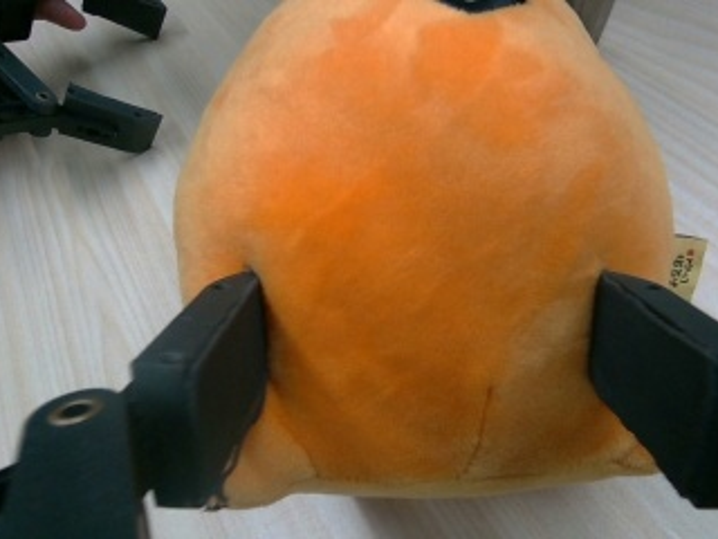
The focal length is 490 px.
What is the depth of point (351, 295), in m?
0.081
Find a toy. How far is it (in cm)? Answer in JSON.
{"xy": [422, 176], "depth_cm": 7.8}
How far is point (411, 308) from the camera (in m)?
0.081
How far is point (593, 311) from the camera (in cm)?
8.7
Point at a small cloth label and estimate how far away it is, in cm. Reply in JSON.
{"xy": [689, 245], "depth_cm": 13.4}
